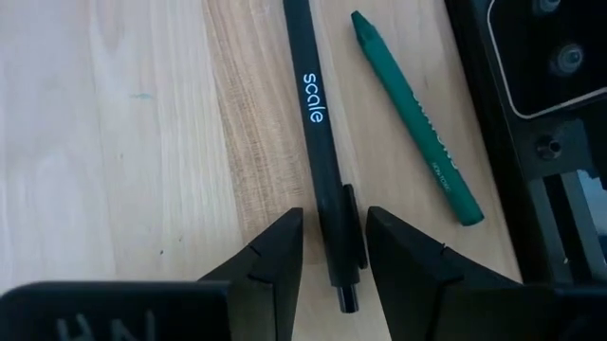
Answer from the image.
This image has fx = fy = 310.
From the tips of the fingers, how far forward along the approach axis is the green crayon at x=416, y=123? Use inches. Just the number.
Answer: 0.6
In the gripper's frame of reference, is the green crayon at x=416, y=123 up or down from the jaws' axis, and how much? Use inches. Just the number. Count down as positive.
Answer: -1.4
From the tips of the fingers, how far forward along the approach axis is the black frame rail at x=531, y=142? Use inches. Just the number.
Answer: 0.3
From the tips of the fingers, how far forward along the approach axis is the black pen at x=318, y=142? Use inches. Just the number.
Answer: 0.4
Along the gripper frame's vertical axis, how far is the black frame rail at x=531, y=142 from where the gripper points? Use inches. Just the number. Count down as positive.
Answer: -1.1
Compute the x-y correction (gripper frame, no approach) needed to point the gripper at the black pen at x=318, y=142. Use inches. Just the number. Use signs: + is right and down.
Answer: [-0.2, -1.1]
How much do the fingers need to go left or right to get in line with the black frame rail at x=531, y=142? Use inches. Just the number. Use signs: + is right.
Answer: +2.7
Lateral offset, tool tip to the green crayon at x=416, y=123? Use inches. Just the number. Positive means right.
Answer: +1.2
